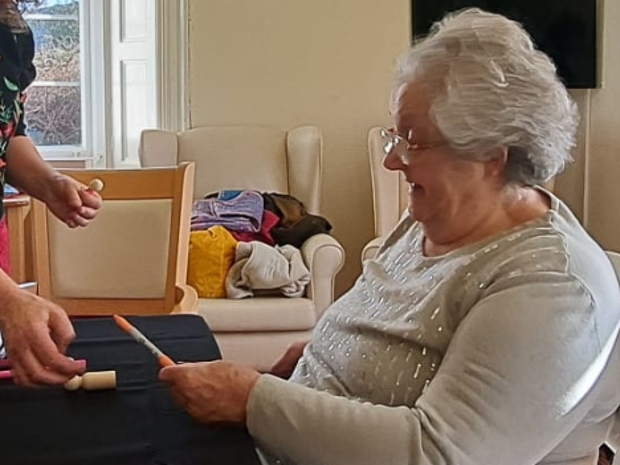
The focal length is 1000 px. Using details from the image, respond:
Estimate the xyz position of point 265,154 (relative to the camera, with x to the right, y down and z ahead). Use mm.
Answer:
(-187, -324, 4149)

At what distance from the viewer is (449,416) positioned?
1.15 metres

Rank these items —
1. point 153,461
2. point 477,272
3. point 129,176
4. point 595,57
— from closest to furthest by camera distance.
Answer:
point 153,461
point 477,272
point 129,176
point 595,57

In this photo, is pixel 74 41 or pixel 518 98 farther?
pixel 74 41

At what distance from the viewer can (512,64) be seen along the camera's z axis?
1.34 metres

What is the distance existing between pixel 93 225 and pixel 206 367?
1.23m

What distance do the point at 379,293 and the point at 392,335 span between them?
0.42 feet

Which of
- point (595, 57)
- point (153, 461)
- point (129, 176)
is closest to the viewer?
point (153, 461)

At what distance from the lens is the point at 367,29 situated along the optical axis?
441cm

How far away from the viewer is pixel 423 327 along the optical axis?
1294mm

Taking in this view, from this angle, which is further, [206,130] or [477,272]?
[206,130]

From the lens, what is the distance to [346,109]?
174 inches

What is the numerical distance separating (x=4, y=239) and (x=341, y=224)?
3.00m

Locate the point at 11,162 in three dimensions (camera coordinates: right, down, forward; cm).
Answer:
(-53, -12, 174)

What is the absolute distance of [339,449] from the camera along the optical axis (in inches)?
46.7

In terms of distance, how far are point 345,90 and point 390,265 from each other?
116 inches

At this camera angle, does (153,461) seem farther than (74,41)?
No

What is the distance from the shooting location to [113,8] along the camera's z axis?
4.39m

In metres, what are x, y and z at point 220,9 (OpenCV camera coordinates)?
(-0.38, -0.95, 4.24)

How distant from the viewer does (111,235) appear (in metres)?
2.38

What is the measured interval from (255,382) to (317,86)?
327 cm

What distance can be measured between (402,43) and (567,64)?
2.36ft

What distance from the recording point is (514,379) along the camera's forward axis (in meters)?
1.16
